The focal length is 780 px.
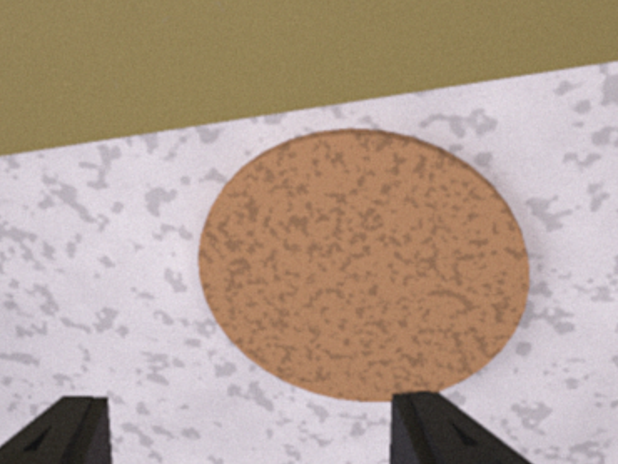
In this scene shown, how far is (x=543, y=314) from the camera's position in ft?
0.77

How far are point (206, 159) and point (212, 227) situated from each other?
21 millimetres

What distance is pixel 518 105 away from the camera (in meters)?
0.20

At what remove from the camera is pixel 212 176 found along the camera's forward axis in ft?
0.73

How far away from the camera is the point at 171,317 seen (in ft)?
0.83

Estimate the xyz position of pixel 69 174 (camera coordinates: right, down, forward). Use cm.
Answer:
(-7.2, -1.7, 22.9)

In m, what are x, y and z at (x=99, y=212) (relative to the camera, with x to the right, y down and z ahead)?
(-0.064, -0.006, 0.235)

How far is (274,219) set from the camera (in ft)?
0.73

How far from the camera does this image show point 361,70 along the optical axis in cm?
19.9

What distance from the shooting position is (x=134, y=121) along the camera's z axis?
21.5cm

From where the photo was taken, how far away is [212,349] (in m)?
0.26
